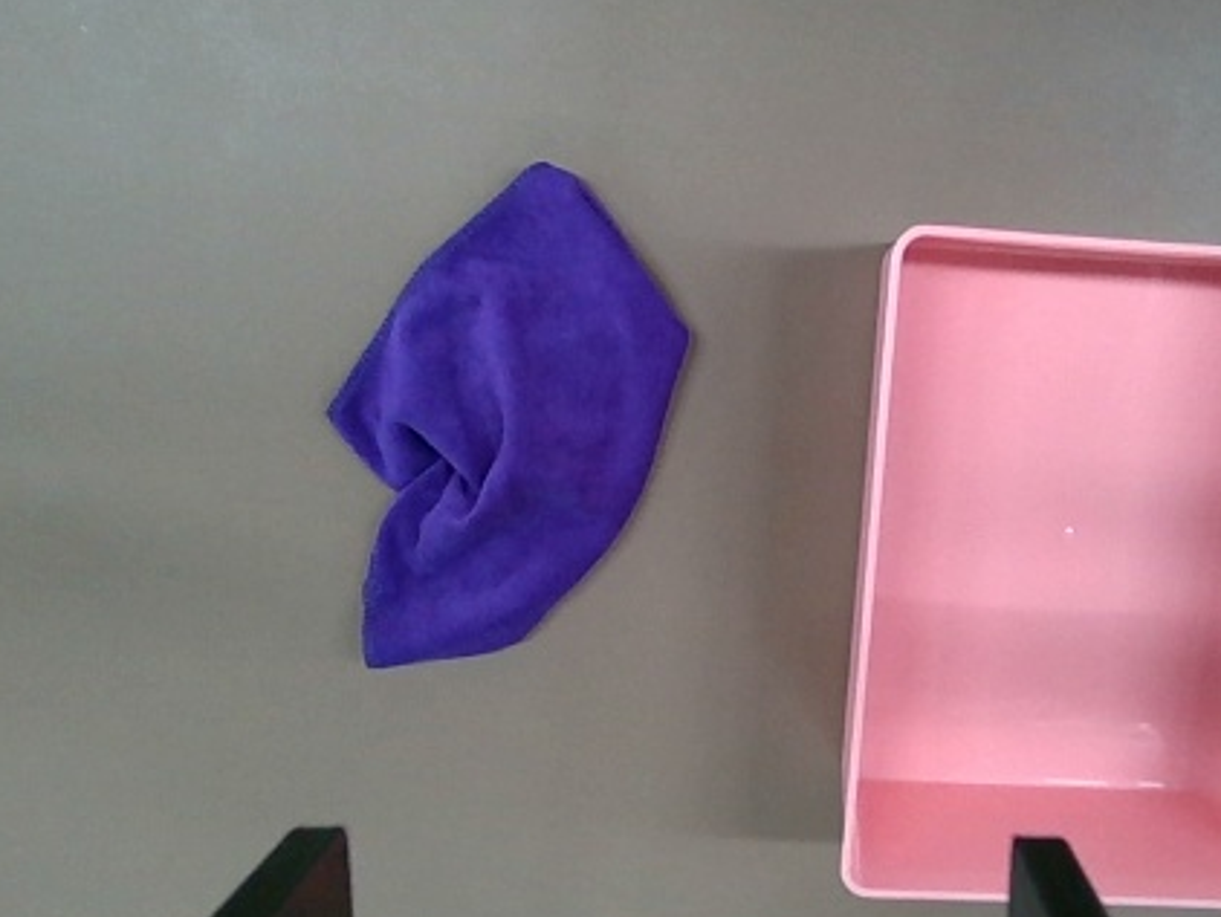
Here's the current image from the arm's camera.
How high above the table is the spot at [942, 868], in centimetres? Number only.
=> 7.8
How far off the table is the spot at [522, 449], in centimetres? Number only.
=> 2.6
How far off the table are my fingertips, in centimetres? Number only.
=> 43.4
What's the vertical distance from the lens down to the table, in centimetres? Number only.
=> 58.2
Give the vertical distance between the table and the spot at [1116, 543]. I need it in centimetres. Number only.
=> 0.0
